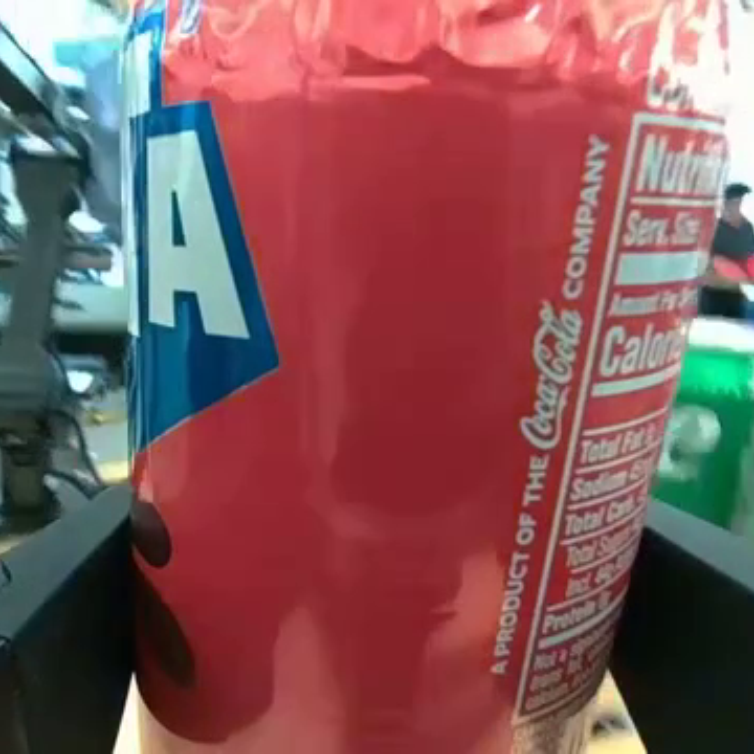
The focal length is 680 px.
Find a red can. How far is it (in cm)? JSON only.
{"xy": [426, 170], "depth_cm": 5.6}
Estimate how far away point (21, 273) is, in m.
0.700
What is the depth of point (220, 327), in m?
0.064
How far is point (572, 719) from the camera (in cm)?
8.0
